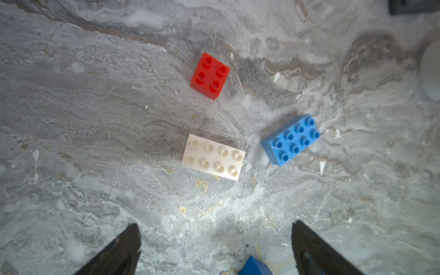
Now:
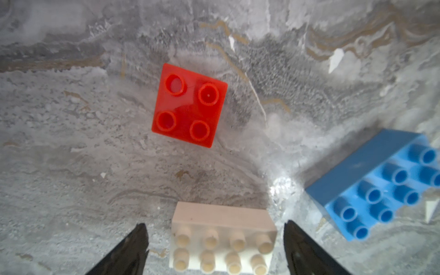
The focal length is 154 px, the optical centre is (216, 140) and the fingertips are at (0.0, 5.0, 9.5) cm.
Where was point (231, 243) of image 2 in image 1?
[221, 151]
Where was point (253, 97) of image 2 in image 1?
[238, 84]
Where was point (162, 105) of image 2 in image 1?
[200, 68]
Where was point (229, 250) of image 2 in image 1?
[218, 157]
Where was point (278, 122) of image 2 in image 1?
[249, 99]
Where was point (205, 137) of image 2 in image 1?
[217, 88]
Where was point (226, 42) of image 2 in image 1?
[229, 54]
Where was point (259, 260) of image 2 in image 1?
[234, 168]
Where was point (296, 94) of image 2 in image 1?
[259, 88]
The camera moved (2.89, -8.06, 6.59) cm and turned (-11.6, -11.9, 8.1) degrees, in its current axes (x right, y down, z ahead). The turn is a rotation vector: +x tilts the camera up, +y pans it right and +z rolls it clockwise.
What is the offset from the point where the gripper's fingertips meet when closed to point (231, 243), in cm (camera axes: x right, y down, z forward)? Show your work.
Same point in image 1: (221, 151)
Lens distortion: small
Without the rotation = (221, 151) rotated by (11.6, 11.9, -8.1) degrees = (253, 116)
Parallax in y = 116 - 243 = -127 px
Pixels from centre = 116 - 140 = -24 px
Depth = (focal length * move down - pixels from centre * move ahead) / parallax = (154 * (-8.06) - (-24) * 6.59) / (-127) = (-1241.24 - (-158.16)) / (-127) = -1083.08 / (-127) = 8.5 cm
Right of the camera: about 0.8 cm
Down from the camera: about 5.3 cm
Offset = (right, down, depth) - fingertips = (0.8, 5.3, 8.5) - (0.0, 5.0, 9.5) = (0.8, 0.3, -1.0) cm
Is that point where the fingertips would close? yes
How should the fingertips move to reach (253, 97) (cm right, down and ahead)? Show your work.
Same point in image 1: (238, 84)
Lens distortion: small
Without the rotation = (238, 84) rotated by (11.6, 11.9, -8.1) degrees = (264, 36)
Parallax in y = 36 - 97 = -61 px
Pixels from centre = 36 - 140 = -104 px
Depth = (focal length * move down - pixels from centre * move ahead) / parallax = (154 * (-8.06) - (-104) * 6.59) / (-61) = (-1241.24 - (-685.36)) / (-61) = -555.88 / (-61) = 9.1 cm
Right of the camera = (x - centre x) * depth / focal length = (253 - 216) * 9.1 / 154 = 2.2 cm
Down from the camera = (y - centre y) * depth / focal length = (97 - 140) * 9.1 / 154 = -2.5 cm
Offset = (right, down, depth) - fingertips = (2.2, -2.5, 9.1) - (0.0, 5.0, 9.5) = (2.2, -7.5, -0.4) cm
Is that point where the fingertips would close? no
